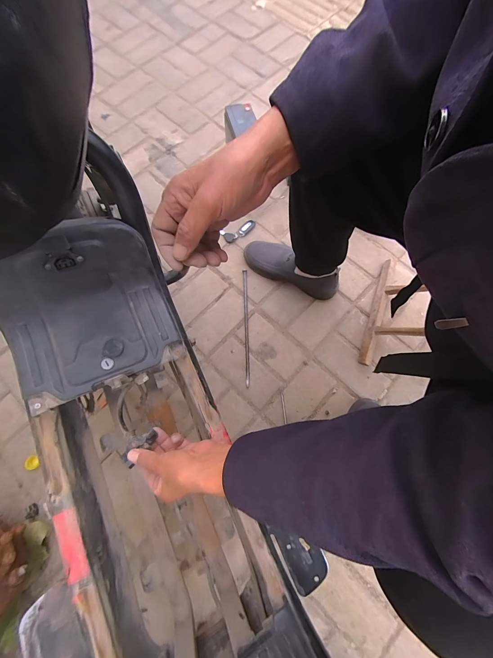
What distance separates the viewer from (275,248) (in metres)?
0.764

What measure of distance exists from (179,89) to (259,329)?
999 millimetres

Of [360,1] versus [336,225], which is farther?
[360,1]

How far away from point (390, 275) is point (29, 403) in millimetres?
863

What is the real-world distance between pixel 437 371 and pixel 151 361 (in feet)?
1.287

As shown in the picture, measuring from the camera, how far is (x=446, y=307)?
173 millimetres

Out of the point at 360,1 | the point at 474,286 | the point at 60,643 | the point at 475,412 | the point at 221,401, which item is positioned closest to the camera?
the point at 474,286

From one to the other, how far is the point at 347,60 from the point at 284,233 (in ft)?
2.048

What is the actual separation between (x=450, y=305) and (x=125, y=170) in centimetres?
41.6

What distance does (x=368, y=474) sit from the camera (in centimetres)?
19.7

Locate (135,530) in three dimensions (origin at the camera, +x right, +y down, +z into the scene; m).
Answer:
(-0.259, 0.468, 0.620)

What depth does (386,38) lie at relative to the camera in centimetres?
21.8

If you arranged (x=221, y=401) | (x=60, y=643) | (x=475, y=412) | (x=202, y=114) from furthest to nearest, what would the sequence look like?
(x=202, y=114), (x=221, y=401), (x=60, y=643), (x=475, y=412)

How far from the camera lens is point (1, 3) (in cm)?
10.1

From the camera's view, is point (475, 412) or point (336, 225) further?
point (336, 225)

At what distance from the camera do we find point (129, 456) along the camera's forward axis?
0.380 metres

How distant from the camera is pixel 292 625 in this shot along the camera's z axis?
12.95 inches

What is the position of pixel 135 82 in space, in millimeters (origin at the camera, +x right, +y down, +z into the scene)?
(-436, -965, 1044)

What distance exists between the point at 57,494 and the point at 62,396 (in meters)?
0.132

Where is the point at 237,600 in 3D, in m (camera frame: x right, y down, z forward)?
(-0.016, 0.461, 0.452)

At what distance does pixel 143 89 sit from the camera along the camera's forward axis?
3.396 ft

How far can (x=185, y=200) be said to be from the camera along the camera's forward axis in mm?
252

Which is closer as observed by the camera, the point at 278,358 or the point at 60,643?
the point at 60,643
